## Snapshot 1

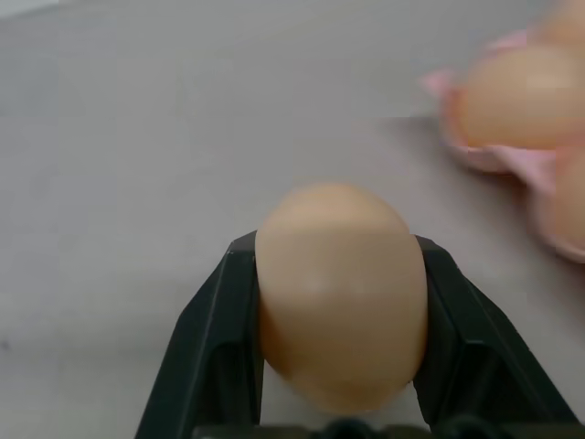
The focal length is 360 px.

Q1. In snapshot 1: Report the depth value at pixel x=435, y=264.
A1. 7.5 cm

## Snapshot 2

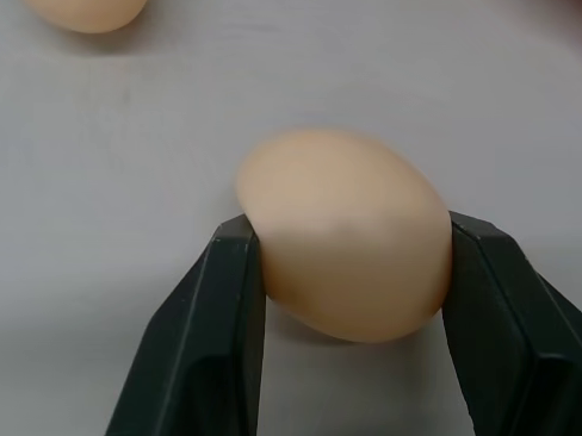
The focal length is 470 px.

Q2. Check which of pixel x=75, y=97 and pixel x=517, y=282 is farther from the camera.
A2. pixel x=75, y=97

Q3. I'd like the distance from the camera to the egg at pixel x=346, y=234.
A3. 8.0 cm

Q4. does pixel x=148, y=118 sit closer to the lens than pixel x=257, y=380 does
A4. no

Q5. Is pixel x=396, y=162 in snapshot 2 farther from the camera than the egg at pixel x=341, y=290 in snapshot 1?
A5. yes

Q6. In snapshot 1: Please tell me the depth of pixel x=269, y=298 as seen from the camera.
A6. 6.8 cm

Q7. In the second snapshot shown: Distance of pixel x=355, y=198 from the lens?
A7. 8.1 cm

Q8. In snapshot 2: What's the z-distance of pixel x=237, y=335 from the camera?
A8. 6.4 cm

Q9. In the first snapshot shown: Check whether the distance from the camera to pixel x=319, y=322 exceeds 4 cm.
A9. yes

